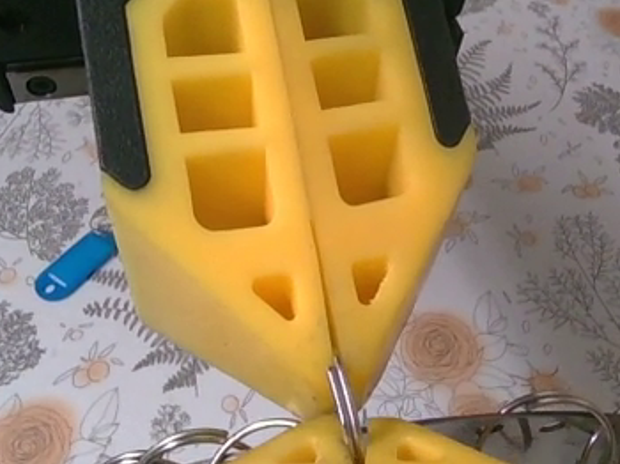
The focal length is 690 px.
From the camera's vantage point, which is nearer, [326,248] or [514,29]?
[326,248]

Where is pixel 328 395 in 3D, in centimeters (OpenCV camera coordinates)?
(0.2, 2.1, 8.8)

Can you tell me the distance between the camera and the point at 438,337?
348 millimetres

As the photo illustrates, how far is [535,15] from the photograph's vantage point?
521mm

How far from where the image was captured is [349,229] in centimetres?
9.0

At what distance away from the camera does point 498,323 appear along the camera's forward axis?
35.2cm

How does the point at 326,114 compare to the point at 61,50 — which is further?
the point at 61,50

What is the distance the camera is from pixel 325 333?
86 mm

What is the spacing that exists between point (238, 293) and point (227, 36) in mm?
38

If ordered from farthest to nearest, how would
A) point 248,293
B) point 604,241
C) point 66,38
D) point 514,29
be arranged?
point 514,29, point 604,241, point 66,38, point 248,293

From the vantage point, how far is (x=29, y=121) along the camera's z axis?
45.1 cm

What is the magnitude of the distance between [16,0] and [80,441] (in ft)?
0.803

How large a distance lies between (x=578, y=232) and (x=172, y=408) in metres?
0.238

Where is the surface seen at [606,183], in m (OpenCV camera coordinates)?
(0.181, -0.030, 0.410)

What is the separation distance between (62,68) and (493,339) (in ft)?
0.867

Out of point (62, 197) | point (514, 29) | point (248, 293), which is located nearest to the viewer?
point (248, 293)

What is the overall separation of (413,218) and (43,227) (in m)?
0.345

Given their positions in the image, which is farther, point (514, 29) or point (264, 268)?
point (514, 29)

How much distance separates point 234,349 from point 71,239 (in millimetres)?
322

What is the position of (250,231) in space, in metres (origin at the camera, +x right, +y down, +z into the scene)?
(-0.007, 0.000, 0.087)

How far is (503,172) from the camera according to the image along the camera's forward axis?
0.417 metres

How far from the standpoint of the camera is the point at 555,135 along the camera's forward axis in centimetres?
43.6

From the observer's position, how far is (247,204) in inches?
3.80
